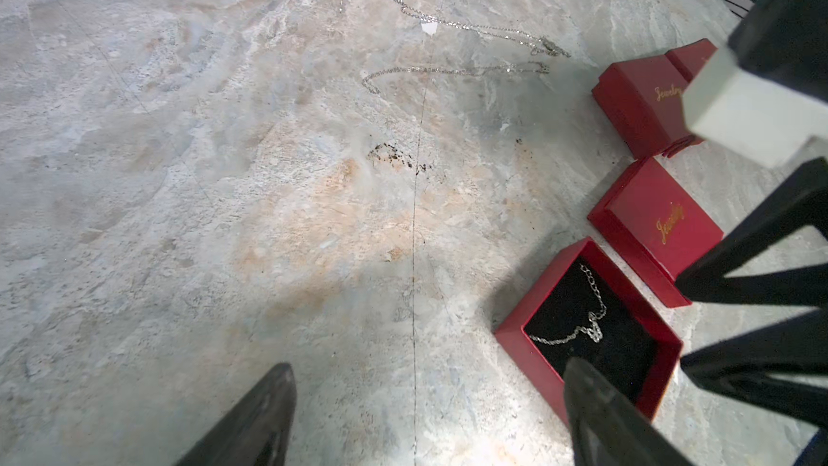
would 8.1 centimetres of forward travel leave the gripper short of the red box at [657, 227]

yes

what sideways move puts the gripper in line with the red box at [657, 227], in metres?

0.175 metres right

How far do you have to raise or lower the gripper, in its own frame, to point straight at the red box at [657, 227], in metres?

0.049 metres down

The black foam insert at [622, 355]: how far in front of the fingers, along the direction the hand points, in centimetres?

about 7.9 centimetres

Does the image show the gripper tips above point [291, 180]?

no

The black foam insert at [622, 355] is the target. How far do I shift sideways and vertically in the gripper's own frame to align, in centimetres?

12.6 centimetres right / 9.7 centimetres down

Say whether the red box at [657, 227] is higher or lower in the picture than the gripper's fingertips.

higher

